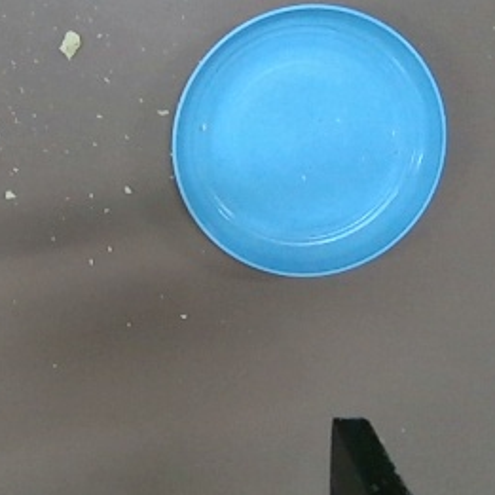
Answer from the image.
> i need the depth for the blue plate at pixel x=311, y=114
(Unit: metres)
roughly 0.546 m
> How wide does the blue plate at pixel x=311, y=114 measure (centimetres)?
roughly 19.8 cm
